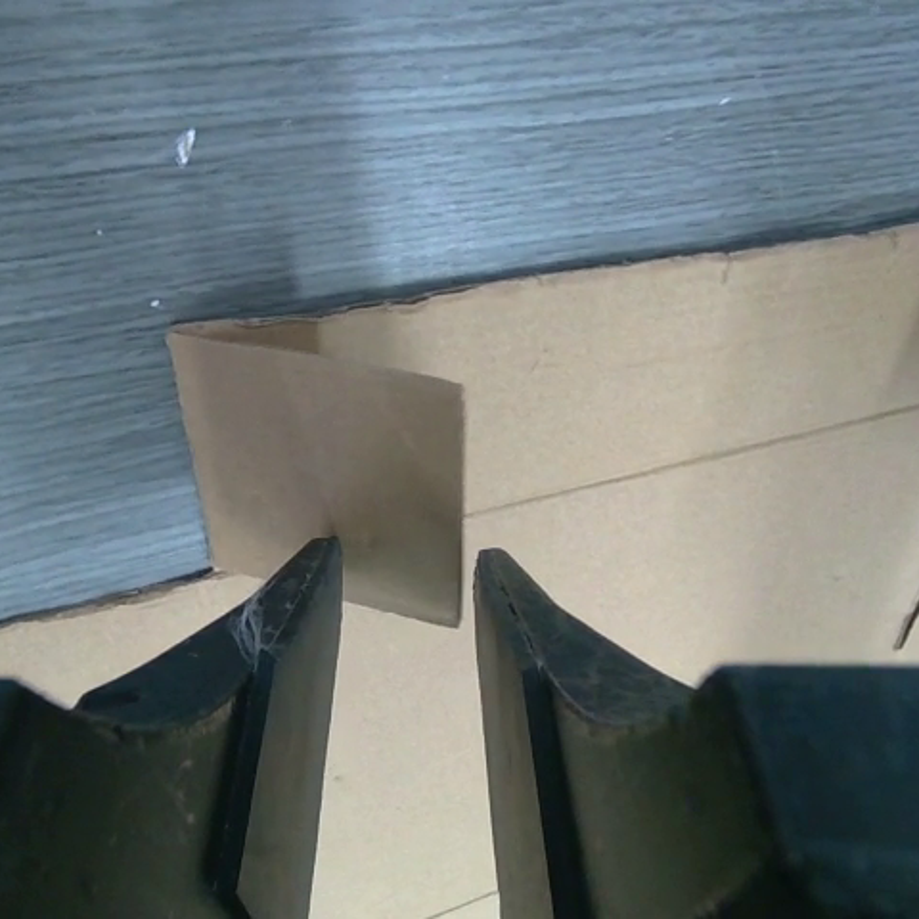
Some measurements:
At what distance from the camera does the cardboard at <594, 378> appear? Roughly is fine. Answer: 18 centimetres.
To get my fingers lined up with the cardboard at <594, 378>, which way and how far do I move sideways? Roughly is fine. Answer: 5 centimetres to the right.
